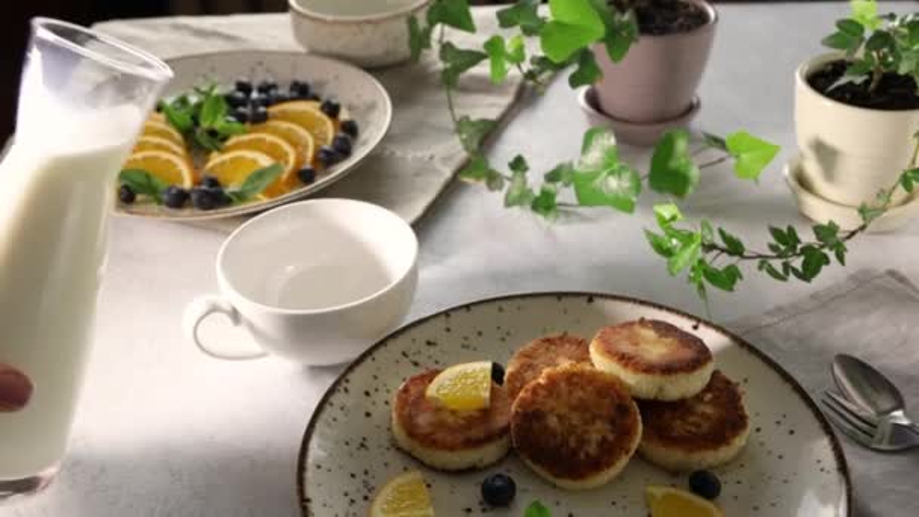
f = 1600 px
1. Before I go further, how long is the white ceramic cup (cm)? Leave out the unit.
15.0
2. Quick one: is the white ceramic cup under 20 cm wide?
yes
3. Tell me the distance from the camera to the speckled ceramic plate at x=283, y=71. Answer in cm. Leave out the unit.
124.3
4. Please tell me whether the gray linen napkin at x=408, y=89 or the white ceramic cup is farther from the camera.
gray linen napkin
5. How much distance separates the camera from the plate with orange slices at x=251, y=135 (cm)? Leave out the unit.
113.3
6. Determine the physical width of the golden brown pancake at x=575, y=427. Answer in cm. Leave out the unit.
6.6
